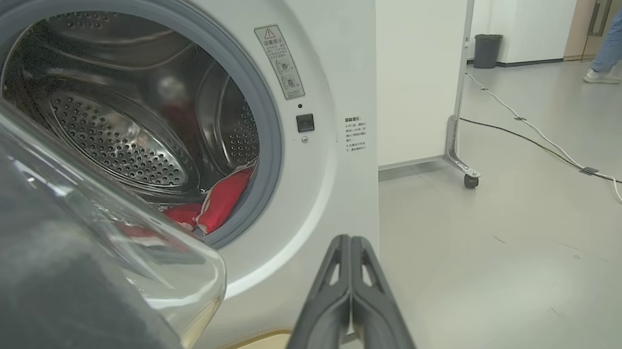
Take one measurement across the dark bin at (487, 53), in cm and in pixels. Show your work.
Actual size ≈ 29.5 cm
Edges: (487, 68), (488, 34)
Size in pixels = √((488 - 487)² + (68 - 34)²) = 34 px
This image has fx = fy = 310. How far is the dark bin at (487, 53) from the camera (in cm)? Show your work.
Distance from the camera = focal length × actual size / size in pixels = 310 × 29.5 / 34 = 269.0 cm
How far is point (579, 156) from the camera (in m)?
1.330
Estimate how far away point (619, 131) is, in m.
1.561
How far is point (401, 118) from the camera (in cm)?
107.7
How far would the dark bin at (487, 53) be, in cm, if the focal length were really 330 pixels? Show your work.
Distance from the camera = focal length × actual size / size in pixels = 330 × 29.5 / 34 = 286.3 cm
